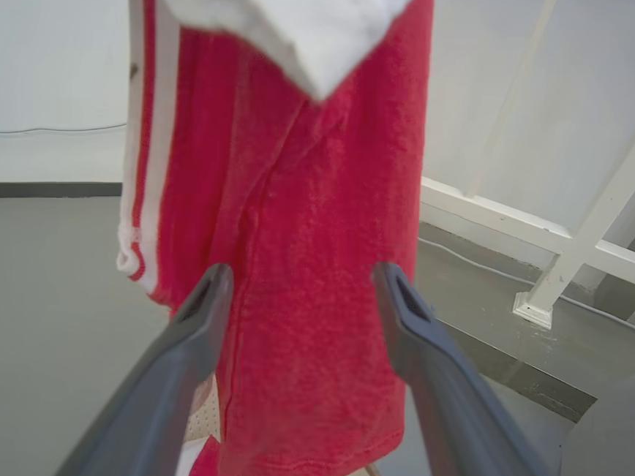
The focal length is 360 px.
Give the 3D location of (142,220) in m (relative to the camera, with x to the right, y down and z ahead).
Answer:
(-0.061, -0.006, 0.121)

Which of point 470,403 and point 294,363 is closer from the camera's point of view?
point 470,403

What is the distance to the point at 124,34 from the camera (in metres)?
0.780

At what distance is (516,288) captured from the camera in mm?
821

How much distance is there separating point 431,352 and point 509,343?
70.3 cm

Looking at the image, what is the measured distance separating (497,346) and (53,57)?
114.2 centimetres

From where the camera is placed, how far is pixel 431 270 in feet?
2.707

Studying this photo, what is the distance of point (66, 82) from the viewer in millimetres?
828

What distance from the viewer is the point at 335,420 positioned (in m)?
0.159

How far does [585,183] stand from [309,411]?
3.028ft

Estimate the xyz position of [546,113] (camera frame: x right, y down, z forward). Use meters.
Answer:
(0.498, -0.271, 0.813)

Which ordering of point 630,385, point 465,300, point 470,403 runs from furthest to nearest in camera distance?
point 465,300, point 630,385, point 470,403

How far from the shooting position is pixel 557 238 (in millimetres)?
664

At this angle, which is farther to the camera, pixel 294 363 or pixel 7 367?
pixel 7 367

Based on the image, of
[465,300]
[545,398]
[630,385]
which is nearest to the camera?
[630,385]

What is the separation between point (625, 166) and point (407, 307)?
672 mm

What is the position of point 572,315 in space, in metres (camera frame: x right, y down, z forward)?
(0.533, 0.163, 0.777)

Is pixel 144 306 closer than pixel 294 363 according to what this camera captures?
No

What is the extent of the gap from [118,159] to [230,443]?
99.3 centimetres

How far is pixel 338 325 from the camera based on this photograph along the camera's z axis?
145mm

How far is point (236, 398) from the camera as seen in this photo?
15.1 cm

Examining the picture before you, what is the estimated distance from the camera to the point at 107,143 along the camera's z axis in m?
0.938

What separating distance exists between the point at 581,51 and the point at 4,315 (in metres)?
1.226
